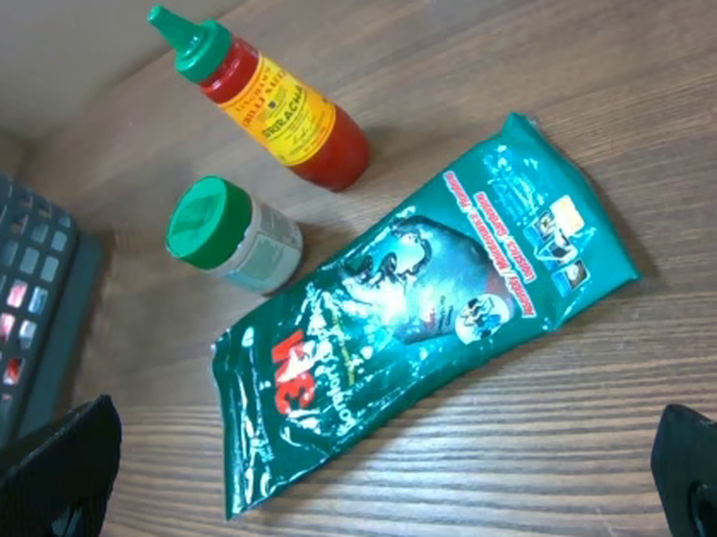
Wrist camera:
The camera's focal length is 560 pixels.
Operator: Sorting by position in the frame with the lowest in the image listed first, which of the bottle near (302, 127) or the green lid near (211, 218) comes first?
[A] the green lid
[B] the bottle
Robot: A
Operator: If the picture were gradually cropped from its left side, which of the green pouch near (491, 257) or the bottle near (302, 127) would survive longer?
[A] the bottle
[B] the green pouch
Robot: B
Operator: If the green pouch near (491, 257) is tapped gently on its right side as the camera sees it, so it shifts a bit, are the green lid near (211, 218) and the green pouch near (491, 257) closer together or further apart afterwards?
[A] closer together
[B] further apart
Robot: A
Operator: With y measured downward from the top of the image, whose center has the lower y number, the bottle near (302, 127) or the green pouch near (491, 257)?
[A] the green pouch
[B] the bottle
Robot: B
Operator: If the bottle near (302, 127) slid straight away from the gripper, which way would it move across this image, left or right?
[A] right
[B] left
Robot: B
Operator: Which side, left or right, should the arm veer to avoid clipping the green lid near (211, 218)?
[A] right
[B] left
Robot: A
